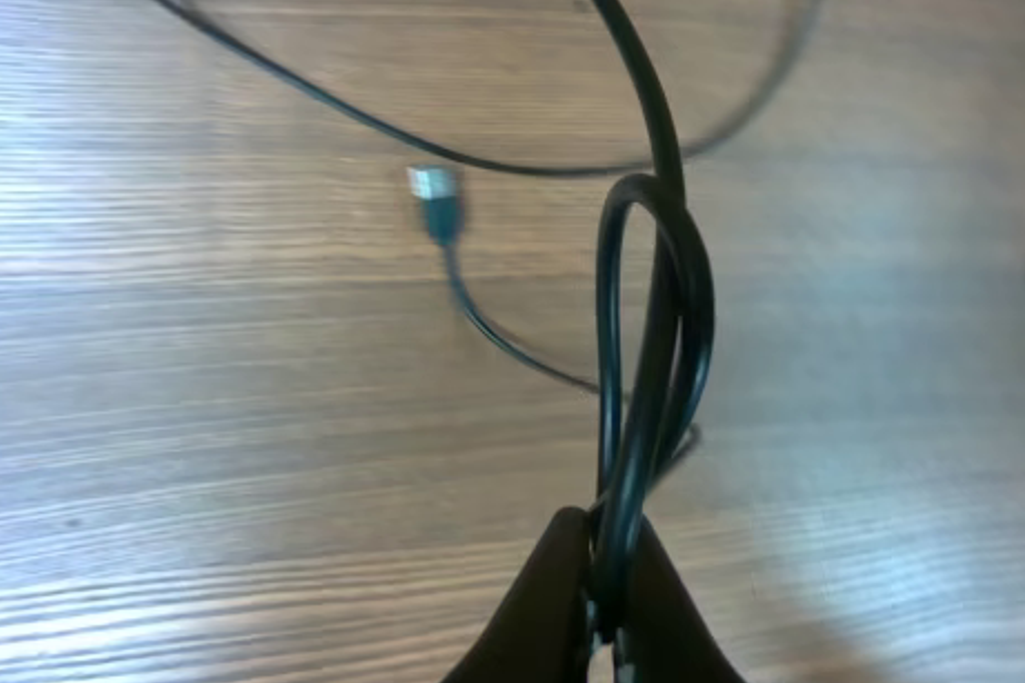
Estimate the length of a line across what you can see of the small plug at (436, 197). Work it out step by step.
Physical size ≈ 3.4 cm
Endpoints: (430, 165), (446, 246)
Size in pixels = √((446 − 430)² + (246 − 165)²) = 83 px
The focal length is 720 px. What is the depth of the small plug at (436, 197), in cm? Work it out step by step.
Distance from the camera = focal length × physical size ÷ size in pixels = 720 × 3.4 ÷ 83 = 29.5 cm
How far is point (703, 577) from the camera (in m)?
0.373
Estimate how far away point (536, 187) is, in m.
0.312
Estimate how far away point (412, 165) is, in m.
0.295
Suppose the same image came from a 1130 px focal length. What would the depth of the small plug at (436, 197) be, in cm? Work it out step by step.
Distance from the camera = focal length × physical size ÷ size in pixels = 1130 × 3.4 ÷ 83 = 46.3 cm
